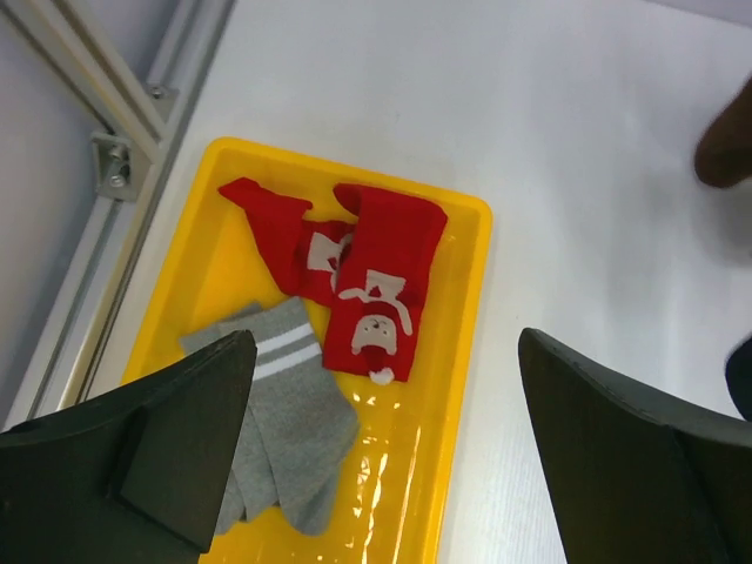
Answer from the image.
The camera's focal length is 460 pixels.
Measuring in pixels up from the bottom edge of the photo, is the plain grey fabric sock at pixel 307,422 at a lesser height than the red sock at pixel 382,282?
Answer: Yes.
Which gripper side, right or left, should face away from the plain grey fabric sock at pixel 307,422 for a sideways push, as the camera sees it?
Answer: Right.
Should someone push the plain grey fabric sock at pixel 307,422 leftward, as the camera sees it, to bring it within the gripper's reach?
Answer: No.
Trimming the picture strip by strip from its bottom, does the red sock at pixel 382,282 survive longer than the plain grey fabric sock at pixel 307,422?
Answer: Yes.
